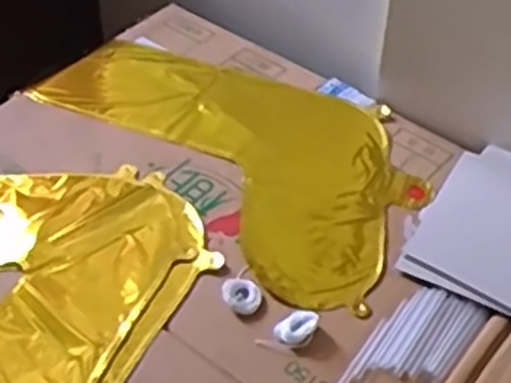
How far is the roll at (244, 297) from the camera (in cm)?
63.3
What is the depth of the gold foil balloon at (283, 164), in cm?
78.2
